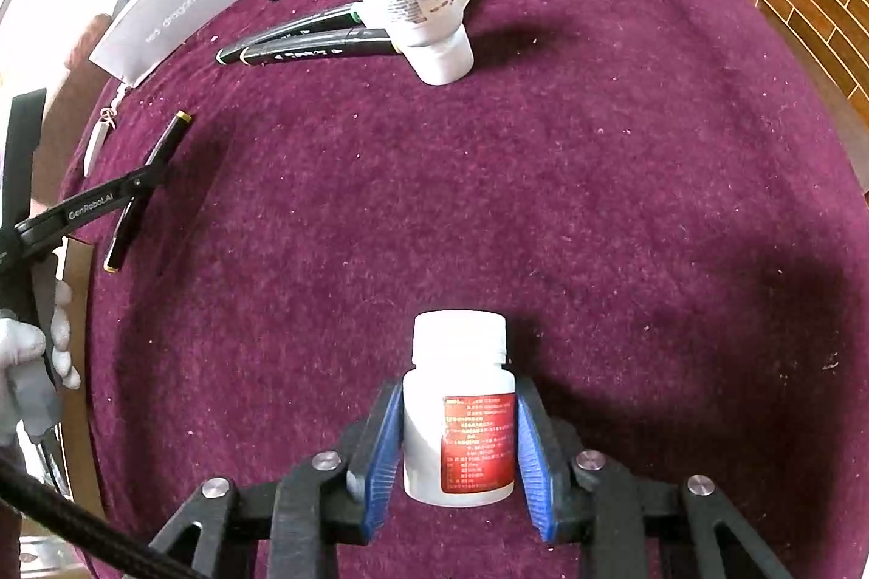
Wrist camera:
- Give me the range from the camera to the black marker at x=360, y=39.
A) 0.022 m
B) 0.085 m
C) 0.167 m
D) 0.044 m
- C
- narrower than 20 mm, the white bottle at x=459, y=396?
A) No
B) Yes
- A
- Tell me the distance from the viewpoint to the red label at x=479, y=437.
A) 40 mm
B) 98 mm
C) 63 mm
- B
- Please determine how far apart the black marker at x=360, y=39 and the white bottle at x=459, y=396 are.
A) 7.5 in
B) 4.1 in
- A
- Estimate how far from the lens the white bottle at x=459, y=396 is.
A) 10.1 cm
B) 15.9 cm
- A
